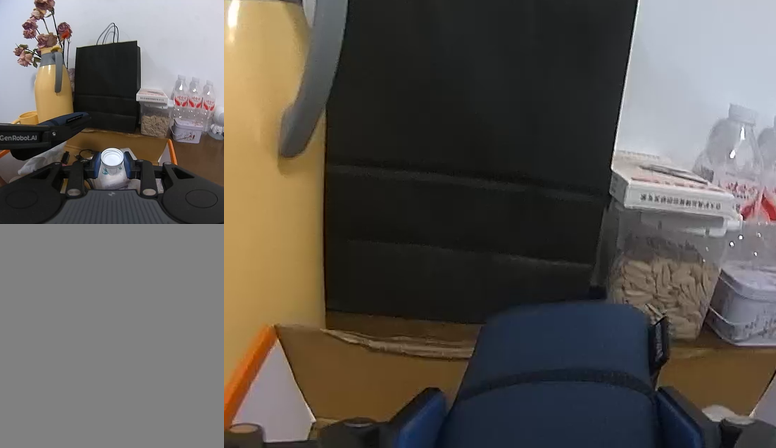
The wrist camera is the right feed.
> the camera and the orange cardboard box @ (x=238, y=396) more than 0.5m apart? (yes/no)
No
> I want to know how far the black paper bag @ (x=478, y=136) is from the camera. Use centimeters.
42.4cm
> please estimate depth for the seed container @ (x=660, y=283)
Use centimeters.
44.7cm
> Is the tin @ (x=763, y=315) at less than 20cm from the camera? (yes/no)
No
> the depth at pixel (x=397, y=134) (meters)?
0.422m
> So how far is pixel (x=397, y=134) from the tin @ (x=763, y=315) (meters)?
0.374m
